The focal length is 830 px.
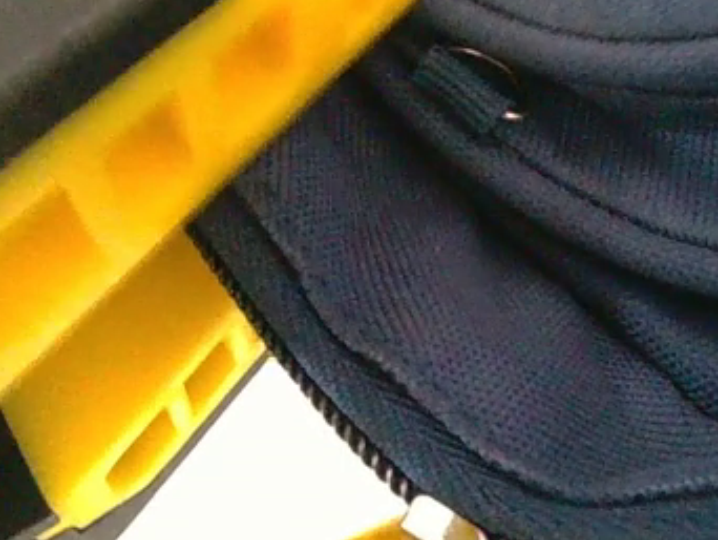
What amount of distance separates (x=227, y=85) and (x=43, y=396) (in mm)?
42

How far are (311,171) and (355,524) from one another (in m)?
0.10

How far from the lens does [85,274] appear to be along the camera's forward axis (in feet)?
0.20

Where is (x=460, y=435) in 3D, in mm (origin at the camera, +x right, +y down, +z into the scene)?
(9, 14, 69)

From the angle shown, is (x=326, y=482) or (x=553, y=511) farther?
(x=326, y=482)

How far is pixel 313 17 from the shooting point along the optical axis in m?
0.07

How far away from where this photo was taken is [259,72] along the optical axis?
66 mm

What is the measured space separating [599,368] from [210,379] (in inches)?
1.82

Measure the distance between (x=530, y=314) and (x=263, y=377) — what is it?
0.334ft

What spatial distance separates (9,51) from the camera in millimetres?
46

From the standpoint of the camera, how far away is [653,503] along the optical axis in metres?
0.06

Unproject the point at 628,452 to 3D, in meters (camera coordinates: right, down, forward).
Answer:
(0.024, 0.016, 0.071)

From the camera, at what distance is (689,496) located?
63 millimetres

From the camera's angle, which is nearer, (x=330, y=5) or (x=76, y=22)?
(x=76, y=22)

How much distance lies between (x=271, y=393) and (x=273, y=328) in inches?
3.81

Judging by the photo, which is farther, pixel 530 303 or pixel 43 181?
pixel 530 303

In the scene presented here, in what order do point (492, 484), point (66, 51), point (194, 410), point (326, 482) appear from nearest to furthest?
point (66, 51) < point (492, 484) < point (194, 410) < point (326, 482)

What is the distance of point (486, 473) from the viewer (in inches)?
2.69

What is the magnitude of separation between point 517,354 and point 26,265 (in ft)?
0.14

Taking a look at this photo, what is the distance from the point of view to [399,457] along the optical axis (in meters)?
0.07

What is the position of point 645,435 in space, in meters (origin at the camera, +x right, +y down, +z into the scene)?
(0.026, 0.015, 0.072)

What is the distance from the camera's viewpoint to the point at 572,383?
7.4 cm

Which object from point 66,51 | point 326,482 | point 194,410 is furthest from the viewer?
point 326,482
